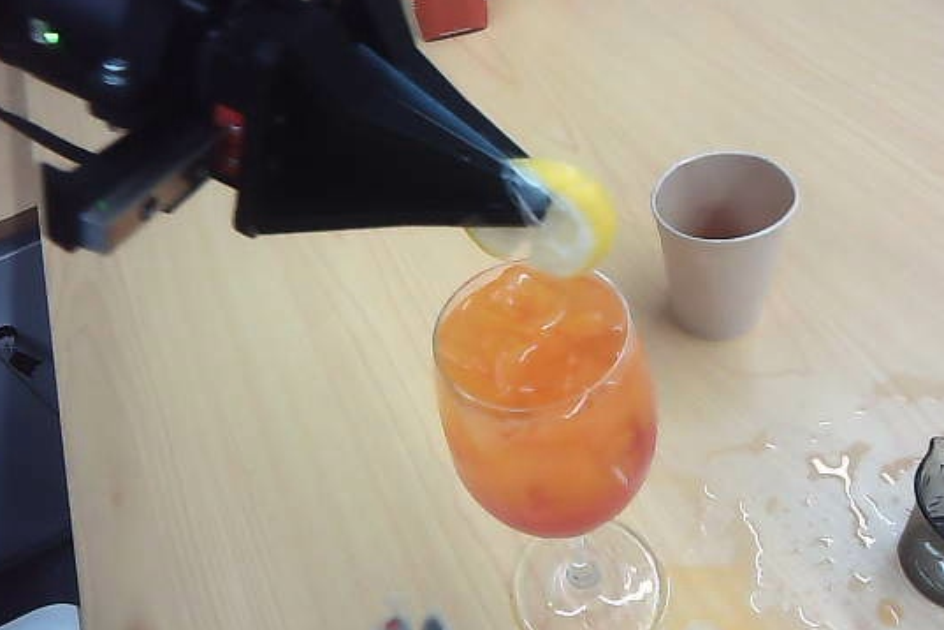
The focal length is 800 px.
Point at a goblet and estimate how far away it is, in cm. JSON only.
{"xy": [549, 447], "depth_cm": 24.4}
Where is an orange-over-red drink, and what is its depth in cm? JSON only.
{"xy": [538, 363], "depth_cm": 25.1}
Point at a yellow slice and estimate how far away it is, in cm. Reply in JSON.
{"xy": [563, 219], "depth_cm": 22.8}
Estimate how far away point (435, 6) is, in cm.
75.8
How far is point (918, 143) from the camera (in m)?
0.572
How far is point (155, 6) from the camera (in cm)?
19.7
